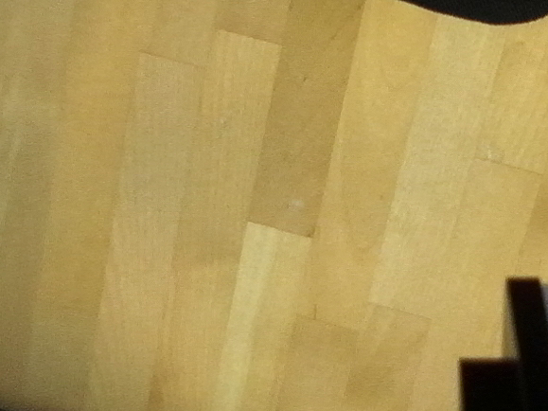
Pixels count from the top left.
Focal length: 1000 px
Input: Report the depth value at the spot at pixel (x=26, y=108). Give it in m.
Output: It's about 0.426 metres away.
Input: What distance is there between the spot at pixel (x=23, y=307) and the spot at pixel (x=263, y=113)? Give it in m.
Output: Roughly 0.140 metres.
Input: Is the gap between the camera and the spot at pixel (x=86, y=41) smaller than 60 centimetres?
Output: Yes
